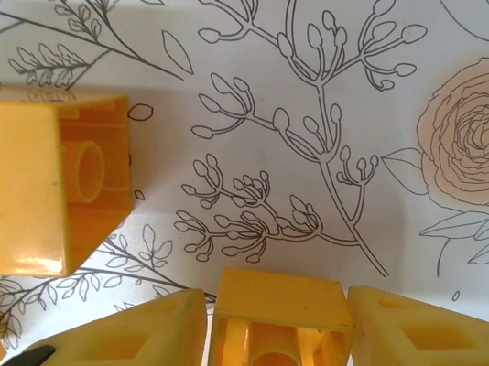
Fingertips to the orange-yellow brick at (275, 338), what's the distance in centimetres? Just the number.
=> 0.9
